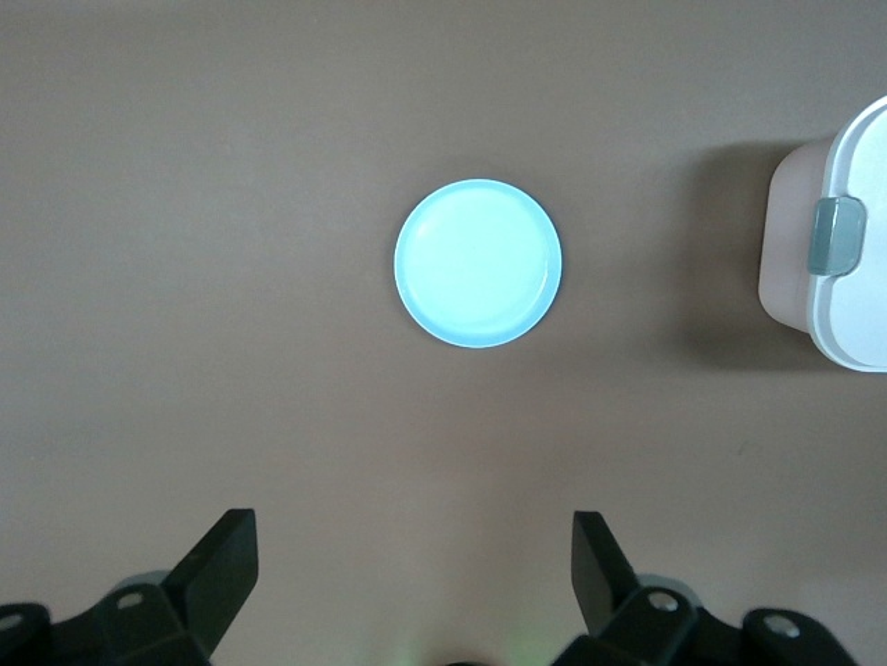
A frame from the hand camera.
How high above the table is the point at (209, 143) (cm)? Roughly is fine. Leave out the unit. 0
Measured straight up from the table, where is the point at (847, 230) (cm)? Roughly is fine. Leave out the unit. 16
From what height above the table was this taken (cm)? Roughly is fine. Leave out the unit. 62
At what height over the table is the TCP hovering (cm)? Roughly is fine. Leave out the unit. 47
